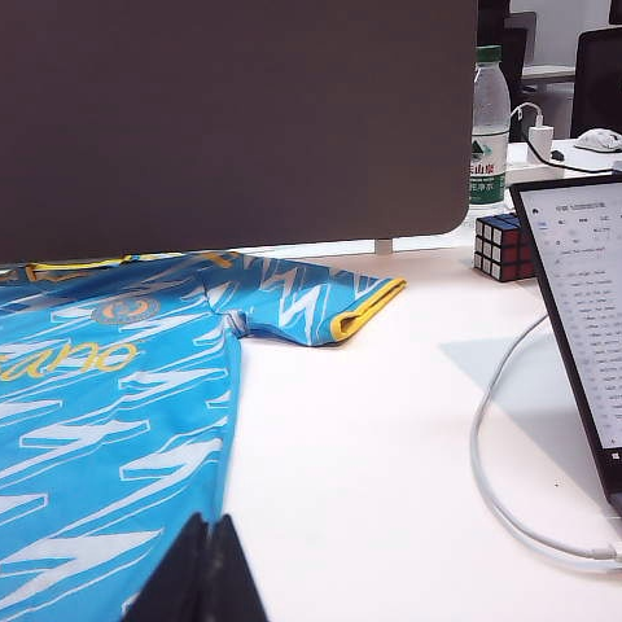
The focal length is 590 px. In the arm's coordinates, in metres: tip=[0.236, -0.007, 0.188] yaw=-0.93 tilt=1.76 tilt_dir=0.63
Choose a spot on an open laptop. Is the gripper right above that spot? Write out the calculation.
Open laptop: pixel (614, 325)
Going straight down, the gripper lands: below the picture
Error right in the picture ≈ 0.207 m
Error up in the picture ≈ 0.263 m
Picture right, in the arm's axes = (cos(yaw), sin(yaw)) = (cos(-0.93), sin(-0.93)) = (0.598, -0.802)
Picture up, in the arm's axes = (-sin(yaw), cos(yaw)) = (0.802, 0.598)
Move = error right × picture right + error up × picture up = 0.207 × (0.598, -0.802) + 0.263 × (0.802, 0.598) = (0.335, -0.009) m
New position = tip + move = (0.236, -0.007) + (0.335, -0.009) = (0.571, -0.016) m
Length of the move = √(0.335² + (-0.009)²) = 0.335 m
Lined up (within 0.02 m)? 0.335 ≥ 0.02, so no
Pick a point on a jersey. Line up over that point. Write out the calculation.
Jersey: pixel (20, 429)
Going straight down, the gripper lands: below the picture
Error right in the picture ≈ -0.202 m
Error up in the picture ≈ 0.309 m
Picture right, in the arm's axes = (cos(yaw), sin(yaw)) = (cos(-0.93), sin(-0.93)) = (0.598, -0.802)
Picture up, in the arm's axes = (-sin(yaw), cos(yaw)) = (0.802, 0.598)
Move = error right × picture right + error up × picture up = -0.202 × (0.598, -0.802) + 0.309 × (0.802, 0.598) = (0.127, 0.347) m
New position = tip + move = (0.236, -0.007) + (0.127, 0.347) = (0.363, 0.340) m
Length of the move = √(0.127² + 0.347²) = 0.370 m
Lined up before the move (within 0.02 m)? 0.370 ≥ 0.02, so no
